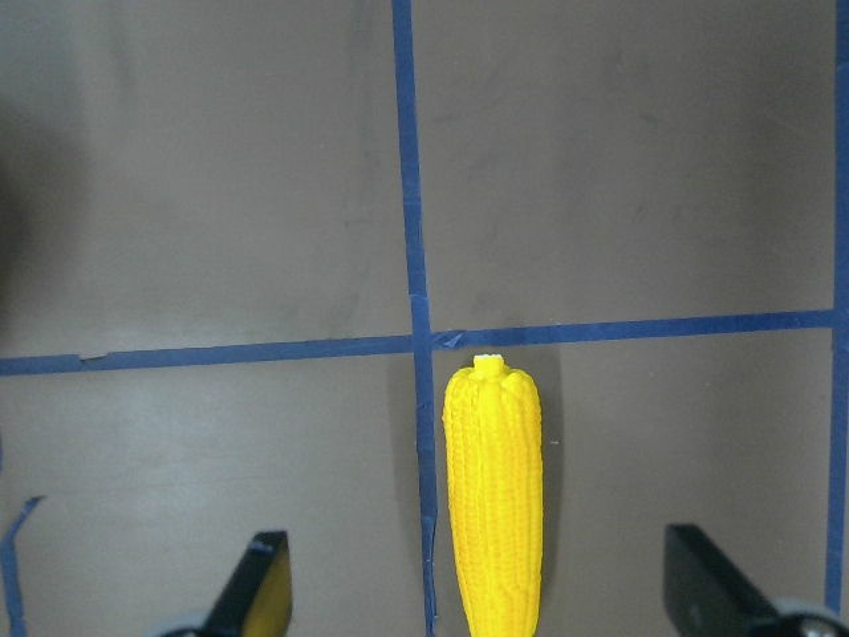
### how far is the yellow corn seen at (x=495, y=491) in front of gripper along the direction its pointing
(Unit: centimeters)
About 15.1 cm

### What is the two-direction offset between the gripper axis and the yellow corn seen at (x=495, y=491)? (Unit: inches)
Right 0.9 in and down 1.8 in

